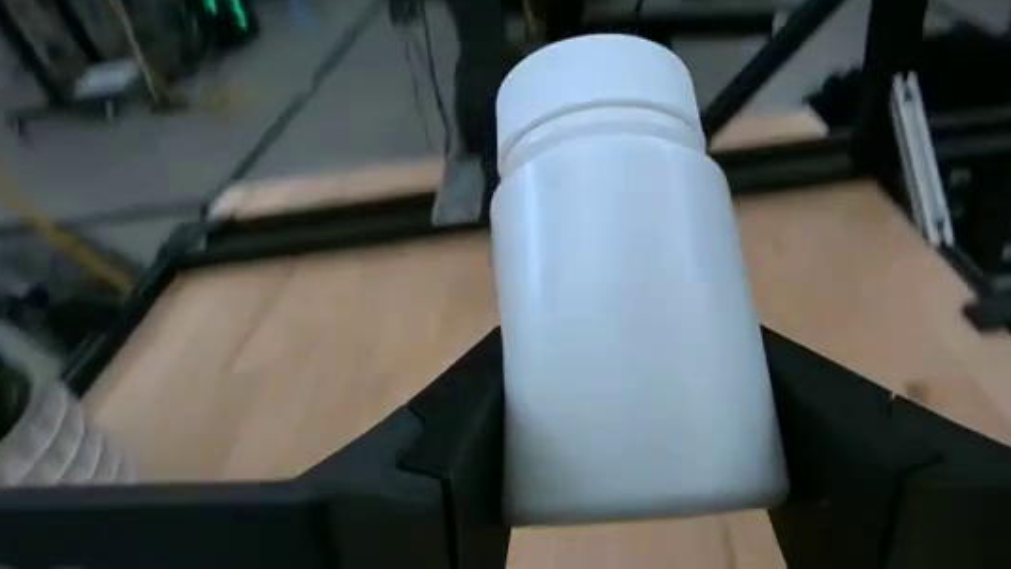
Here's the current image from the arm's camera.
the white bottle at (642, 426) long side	0.067 metres.
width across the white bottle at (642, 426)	0.034 metres.
